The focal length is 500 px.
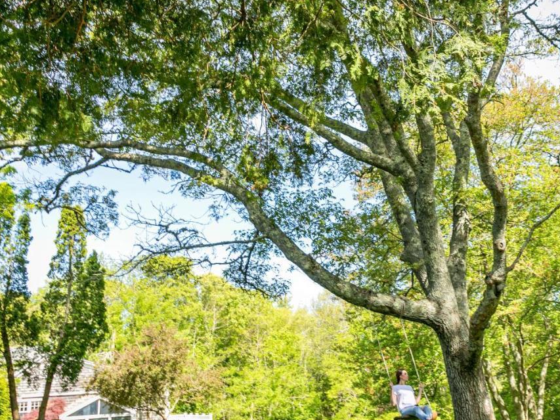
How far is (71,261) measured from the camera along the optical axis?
18479 mm

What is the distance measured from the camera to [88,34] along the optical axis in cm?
694

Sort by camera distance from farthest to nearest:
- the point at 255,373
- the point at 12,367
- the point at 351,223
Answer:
the point at 255,373 > the point at 12,367 > the point at 351,223

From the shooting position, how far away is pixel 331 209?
11.1 meters

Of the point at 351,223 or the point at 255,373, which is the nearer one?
the point at 351,223

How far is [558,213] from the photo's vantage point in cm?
1623

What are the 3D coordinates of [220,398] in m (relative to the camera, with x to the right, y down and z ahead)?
(-3.77, 12.08, 32.40)

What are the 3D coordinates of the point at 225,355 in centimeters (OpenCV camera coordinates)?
(-416, 1129, 3929)

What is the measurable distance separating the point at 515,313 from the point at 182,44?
1505cm

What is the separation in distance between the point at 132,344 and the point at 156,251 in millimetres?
22316

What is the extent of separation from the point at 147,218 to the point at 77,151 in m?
1.83

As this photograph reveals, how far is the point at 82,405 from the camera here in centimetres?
3464

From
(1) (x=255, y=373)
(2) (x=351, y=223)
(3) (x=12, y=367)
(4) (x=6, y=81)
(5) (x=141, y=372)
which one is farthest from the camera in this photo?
(1) (x=255, y=373)

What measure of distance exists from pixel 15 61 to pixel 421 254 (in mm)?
7600

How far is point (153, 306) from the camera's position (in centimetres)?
3629

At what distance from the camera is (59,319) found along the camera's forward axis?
18.0 metres

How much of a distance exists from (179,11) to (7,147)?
190 inches

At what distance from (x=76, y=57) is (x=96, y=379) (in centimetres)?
2601

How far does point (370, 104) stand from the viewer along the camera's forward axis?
9.80 meters

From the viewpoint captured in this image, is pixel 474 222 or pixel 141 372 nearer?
pixel 474 222

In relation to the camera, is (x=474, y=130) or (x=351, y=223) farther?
(x=351, y=223)

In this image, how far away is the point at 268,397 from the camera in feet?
111

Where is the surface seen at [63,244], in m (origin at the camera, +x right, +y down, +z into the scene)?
(-7.67, 1.23, 18.49)
